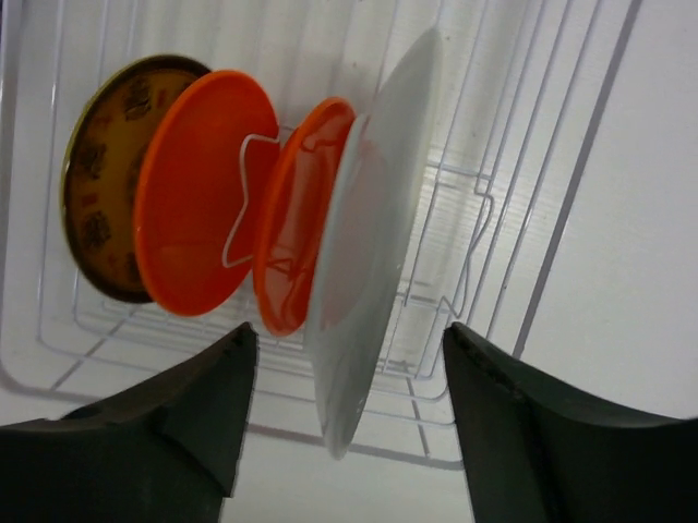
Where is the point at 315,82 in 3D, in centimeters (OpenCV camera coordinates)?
(-2.7, -13.7, 32.8)

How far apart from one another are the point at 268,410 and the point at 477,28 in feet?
1.183

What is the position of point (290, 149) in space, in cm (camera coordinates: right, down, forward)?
(-2.9, -5.4, 20.8)

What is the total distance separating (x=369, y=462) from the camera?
0.408 meters

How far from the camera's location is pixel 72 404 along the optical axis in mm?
375

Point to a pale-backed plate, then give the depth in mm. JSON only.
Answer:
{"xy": [365, 251], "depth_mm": 153}

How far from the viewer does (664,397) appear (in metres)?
0.412

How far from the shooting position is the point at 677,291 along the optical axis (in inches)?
15.25

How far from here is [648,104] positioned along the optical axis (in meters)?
0.348

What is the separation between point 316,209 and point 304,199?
1.3 centimetres

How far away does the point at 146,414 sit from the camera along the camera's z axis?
73mm

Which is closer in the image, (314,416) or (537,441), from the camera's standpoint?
(537,441)

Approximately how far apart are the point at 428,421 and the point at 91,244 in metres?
0.316

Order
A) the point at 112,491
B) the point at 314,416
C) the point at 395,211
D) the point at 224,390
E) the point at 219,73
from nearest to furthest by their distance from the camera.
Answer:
the point at 112,491, the point at 224,390, the point at 395,211, the point at 219,73, the point at 314,416

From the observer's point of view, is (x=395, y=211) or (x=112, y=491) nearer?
(x=112, y=491)

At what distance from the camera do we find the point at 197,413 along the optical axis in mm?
92

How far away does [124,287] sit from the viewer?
236 mm

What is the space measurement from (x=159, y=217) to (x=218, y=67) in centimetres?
16.8
